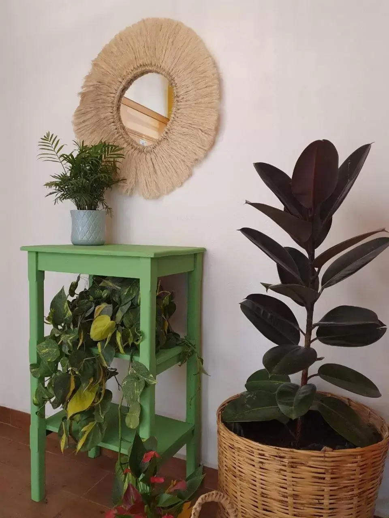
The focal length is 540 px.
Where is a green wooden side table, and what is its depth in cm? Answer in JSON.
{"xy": [156, 362], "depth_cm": 137.1}
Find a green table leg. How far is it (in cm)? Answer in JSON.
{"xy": [34, 382], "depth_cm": 149.8}
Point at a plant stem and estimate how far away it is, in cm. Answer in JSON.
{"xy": [308, 325], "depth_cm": 123.2}
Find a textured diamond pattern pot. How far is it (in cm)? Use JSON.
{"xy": [88, 227], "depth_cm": 154.5}
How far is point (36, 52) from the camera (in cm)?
180.1
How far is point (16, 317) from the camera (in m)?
1.916
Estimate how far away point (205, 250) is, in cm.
157.7
